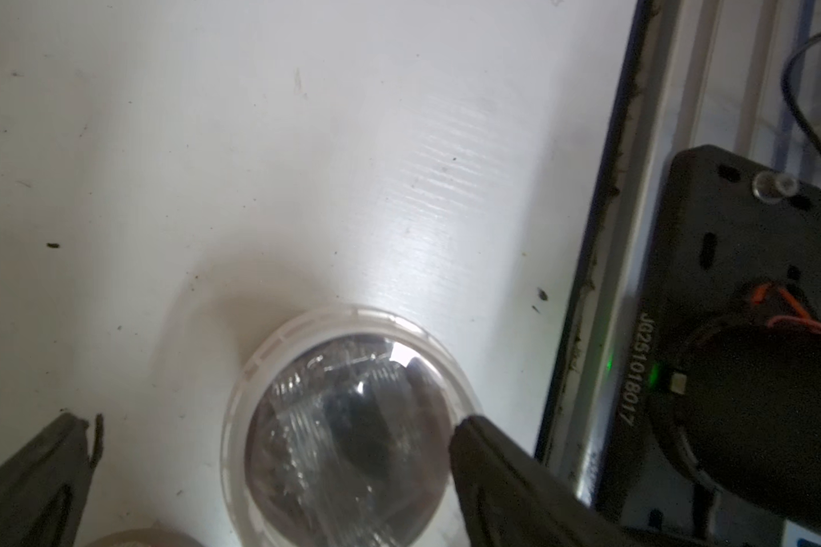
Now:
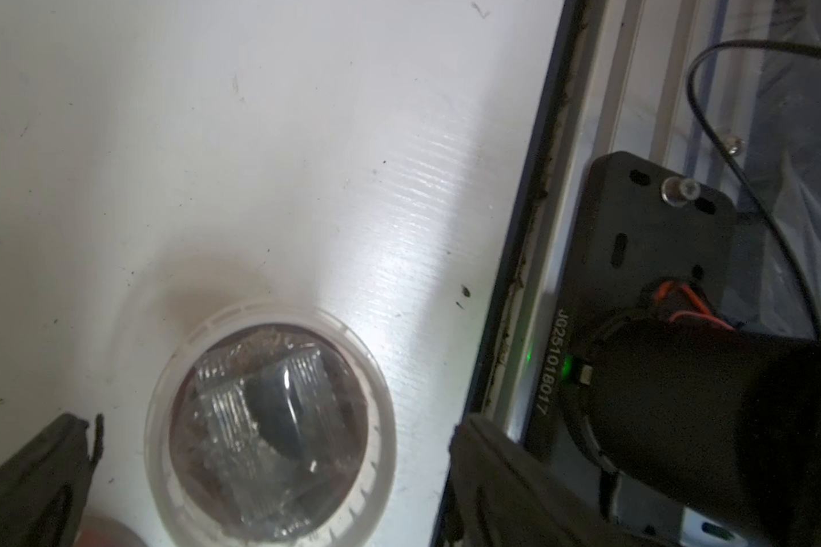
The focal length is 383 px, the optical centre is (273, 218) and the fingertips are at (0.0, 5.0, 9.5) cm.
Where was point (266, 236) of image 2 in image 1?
[333, 239]
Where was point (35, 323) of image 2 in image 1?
[98, 329]
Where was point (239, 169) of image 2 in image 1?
[303, 168]
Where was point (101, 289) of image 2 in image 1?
[166, 294]
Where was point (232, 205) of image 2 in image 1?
[297, 206]
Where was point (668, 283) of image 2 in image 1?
[765, 285]
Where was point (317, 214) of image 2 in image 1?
[385, 215]
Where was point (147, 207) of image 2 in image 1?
[209, 208]
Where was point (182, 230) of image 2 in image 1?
[245, 233]
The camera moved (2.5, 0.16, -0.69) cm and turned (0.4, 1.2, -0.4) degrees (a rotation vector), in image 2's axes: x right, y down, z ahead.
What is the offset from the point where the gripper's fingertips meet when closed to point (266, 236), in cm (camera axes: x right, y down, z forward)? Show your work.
Same point in image 1: (333, 239)
Lens distortion: small
Without the rotation = (333, 239) rotated by (-0.4, -1.2, 0.4) degrees = (325, 242)
Parallax in x = 325 - 266 = 59 px
Pixels from centre = 325 - 273 = 52 px
Depth = (focal length × move right - pixels from centre × move ahead) / parallax = (383 × 2.5 - 52 × (-0.69)) / 59 = (957.5 - (-35.88)) / 59 = 993.38 / 59 = 16.8 cm
Right of the camera = (x - centre x) × depth / focal length = (266 - 273) × 16.8 / 383 = -0.3 cm
Down from the camera = (y - centre y) × depth / focal length = (236 - 218) × 16.8 / 383 = 0.8 cm
From the fingertips = (right, down, depth) - fingertips = (-0.3, 0.8, 16.8) - (0.0, 5.0, 9.5) = (-0.3, -4.2, 7.3) cm
Is that point where the fingertips would close? no
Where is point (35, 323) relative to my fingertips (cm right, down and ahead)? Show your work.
Same point in image 1: (98, 329)
Lens distortion: small
Without the rotation = (98, 329) rotated by (-0.4, -1.2, 0.4) degrees = (87, 332)
Parallax in x = 87 - 35 = 52 px
Pixels from centre = 87 - 273 = -186 px
Depth = (focal length × move right - pixels from centre × move ahead) / parallax = (383 × 2.5 - (-186) × (-0.69)) / 52 = (957.5 - 128.34) / 52 = 829.16 / 52 = 15.9 cm
Right of the camera ≈ -9.9 cm
Down from the camera ≈ 4.1 cm
From the fingertips = (right, down, depth) - fingertips = (-9.9, 4.1, 15.9) - (0.0, 5.0, 9.5) = (-9.9, -0.9, 6.4) cm
Is that point where the fingertips would close? no
